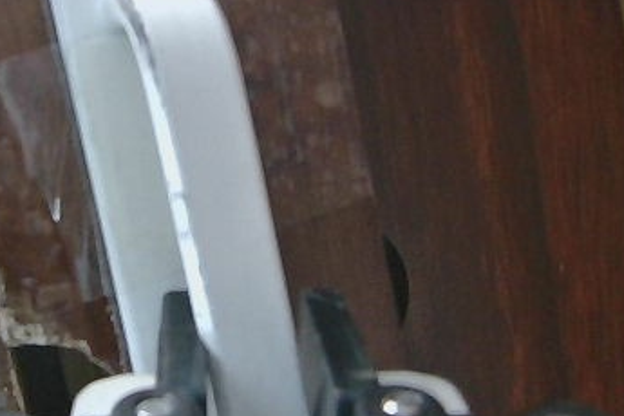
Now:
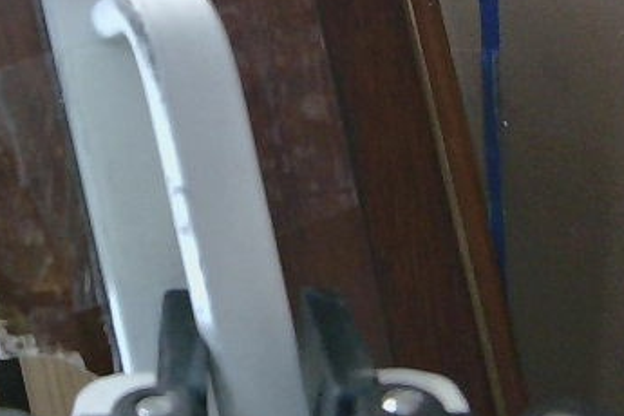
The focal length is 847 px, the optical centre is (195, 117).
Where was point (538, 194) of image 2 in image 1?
out of view
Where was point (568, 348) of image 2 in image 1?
out of view
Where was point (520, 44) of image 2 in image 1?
out of view
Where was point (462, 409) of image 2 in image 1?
on the gripper
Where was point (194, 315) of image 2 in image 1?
moved
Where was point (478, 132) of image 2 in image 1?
out of view
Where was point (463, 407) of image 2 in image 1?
on the gripper
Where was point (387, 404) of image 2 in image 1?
on the gripper
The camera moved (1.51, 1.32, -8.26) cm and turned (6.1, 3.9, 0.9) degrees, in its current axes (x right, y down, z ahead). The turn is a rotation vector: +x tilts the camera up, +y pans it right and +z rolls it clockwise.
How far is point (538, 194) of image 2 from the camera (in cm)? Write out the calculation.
Match in image 1: out of view, so can't triangulate
Estimated depth ≈ 30.2 cm
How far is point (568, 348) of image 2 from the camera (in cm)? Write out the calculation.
Match in image 1: out of view, so can't triangulate
Estimated depth ≈ 30.8 cm
